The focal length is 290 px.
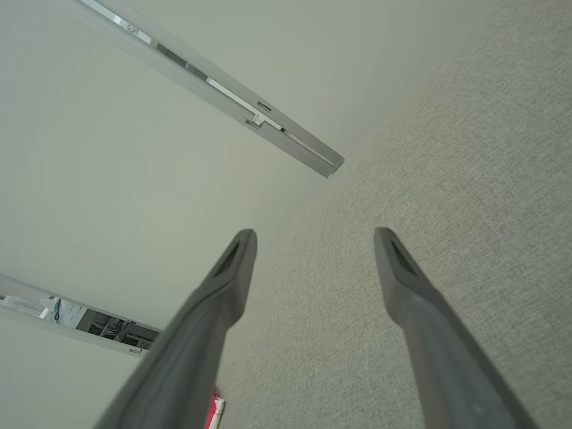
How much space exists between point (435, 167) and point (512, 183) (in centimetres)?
7.4

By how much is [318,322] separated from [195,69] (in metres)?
0.63

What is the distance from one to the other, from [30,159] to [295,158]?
2.361 ft

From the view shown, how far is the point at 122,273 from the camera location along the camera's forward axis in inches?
42.34

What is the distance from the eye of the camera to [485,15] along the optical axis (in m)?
0.31

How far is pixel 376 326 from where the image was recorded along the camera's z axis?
0.23 metres

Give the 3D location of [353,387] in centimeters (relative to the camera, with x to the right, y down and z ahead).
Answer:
(5.2, 13.2, 22.1)

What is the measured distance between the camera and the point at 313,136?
2.447 feet

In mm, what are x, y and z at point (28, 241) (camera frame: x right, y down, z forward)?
(-850, 90, 1004)

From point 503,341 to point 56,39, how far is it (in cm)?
90.8

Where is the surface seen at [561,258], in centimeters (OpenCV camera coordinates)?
(14.3, 2.3, 14.1)

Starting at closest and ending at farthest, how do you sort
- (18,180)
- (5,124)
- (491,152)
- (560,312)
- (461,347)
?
1. (461,347)
2. (560,312)
3. (491,152)
4. (5,124)
5. (18,180)

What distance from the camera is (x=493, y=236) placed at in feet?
0.58

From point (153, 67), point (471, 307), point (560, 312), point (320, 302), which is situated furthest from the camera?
point (153, 67)

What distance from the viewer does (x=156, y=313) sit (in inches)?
47.59

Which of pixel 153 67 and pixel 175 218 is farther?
pixel 175 218

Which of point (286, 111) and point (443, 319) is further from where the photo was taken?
point (286, 111)

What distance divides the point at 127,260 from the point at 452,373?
1.14 m

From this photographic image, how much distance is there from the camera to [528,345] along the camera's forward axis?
139mm

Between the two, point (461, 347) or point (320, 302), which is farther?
point (320, 302)

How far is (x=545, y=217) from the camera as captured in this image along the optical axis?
0.16 m

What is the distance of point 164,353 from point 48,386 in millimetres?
1072

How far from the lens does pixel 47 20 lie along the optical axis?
62.4 centimetres
